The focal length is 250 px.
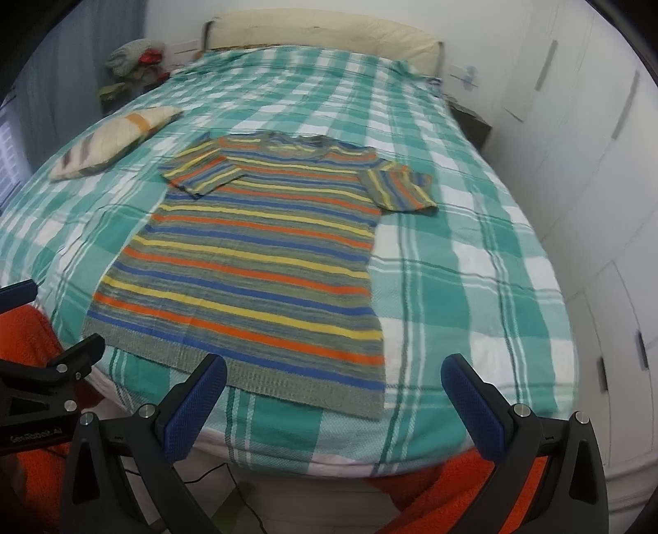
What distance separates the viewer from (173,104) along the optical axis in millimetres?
746

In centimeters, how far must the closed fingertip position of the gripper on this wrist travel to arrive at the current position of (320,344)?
13.7

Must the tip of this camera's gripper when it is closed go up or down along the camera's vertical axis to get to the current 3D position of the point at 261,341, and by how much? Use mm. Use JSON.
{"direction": "down", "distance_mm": 26}

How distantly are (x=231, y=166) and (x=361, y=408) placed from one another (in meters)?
0.454

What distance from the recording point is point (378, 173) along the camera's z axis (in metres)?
0.459

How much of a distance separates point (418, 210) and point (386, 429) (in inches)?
14.29

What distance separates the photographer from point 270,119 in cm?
60.2

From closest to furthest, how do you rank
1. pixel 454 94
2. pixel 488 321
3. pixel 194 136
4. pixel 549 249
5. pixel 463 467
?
pixel 463 467, pixel 488 321, pixel 194 136, pixel 549 249, pixel 454 94

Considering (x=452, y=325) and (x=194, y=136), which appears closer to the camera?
(x=452, y=325)

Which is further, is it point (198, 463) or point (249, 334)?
point (198, 463)

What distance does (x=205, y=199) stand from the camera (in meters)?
0.368

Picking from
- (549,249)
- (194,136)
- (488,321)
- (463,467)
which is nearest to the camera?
(463,467)

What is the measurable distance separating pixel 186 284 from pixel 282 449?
0.226 m

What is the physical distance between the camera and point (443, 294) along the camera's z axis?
32.7 centimetres

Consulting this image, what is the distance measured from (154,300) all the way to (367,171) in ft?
1.397

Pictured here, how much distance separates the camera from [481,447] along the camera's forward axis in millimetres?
64

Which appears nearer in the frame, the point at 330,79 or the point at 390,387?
the point at 390,387

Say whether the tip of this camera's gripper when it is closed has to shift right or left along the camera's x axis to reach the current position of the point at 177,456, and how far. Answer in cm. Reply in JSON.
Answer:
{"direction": "left", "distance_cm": 5.4}

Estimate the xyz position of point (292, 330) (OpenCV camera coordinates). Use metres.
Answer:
(-0.043, 0.052, 0.265)

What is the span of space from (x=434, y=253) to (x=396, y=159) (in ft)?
0.955

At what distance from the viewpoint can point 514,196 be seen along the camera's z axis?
1.316 metres

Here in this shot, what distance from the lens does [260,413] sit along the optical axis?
231 mm

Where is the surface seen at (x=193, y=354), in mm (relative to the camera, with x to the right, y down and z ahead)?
(-150, 78, 235)

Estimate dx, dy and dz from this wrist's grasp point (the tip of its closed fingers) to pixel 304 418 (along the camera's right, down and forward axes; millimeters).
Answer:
(-31, 105, 106)

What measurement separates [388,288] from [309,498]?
62.9 centimetres

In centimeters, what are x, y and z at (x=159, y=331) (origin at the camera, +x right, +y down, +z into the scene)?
(-20.2, 5.7, 24.0)

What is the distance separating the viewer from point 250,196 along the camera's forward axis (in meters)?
0.381
